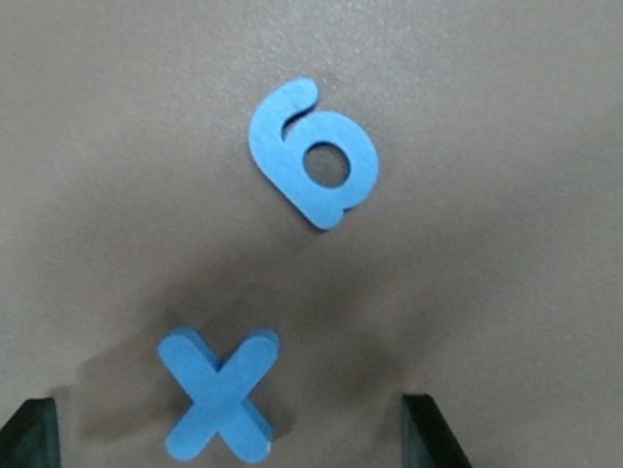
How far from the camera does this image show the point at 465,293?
0.497 ft

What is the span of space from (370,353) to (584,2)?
3.89 inches

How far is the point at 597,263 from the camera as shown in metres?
0.151

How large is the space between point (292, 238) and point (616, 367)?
0.086m

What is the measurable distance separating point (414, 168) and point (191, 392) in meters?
0.076

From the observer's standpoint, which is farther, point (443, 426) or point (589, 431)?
point (589, 431)

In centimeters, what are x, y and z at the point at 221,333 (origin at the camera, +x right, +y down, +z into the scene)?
(-2.3, 2.5, 15.2)

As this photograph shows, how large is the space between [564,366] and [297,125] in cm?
8.9

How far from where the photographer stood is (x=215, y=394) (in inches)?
5.78

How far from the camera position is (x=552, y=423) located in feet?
0.514

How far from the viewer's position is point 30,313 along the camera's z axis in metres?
0.150

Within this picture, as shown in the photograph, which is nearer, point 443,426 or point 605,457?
point 443,426

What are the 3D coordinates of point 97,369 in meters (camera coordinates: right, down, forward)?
(-0.055, 0.034, 0.152)

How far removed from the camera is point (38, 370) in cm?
15.2

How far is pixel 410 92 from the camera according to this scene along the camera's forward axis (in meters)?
0.144

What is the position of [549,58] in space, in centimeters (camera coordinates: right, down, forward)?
(5.6, -4.2, 14.4)

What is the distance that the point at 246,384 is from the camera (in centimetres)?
14.7

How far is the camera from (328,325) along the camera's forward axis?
0.152 metres

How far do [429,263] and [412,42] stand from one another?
0.054 metres

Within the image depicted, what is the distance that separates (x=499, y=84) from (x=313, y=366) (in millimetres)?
82
